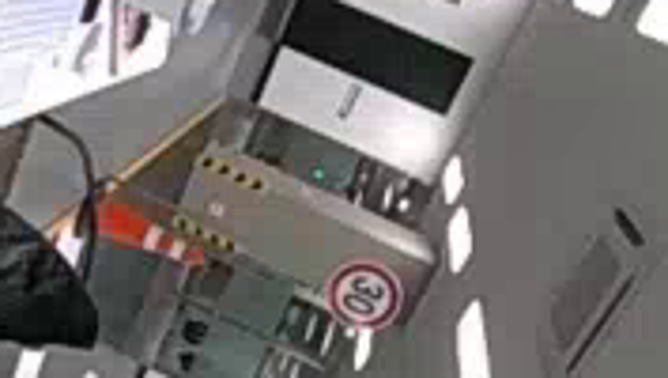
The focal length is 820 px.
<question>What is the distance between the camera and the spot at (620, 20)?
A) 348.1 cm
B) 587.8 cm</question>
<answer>B)</answer>
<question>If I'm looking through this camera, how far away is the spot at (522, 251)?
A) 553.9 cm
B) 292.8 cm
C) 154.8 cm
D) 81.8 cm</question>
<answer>A)</answer>
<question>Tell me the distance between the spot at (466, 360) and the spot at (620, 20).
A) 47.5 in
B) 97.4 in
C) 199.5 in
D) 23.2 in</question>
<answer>B)</answer>
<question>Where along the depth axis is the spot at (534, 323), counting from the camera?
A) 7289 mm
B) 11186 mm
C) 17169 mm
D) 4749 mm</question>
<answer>D)</answer>
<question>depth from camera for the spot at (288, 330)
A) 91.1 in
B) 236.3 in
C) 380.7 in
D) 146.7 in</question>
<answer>C)</answer>
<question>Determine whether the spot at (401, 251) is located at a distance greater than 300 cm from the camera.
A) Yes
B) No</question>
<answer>A)</answer>
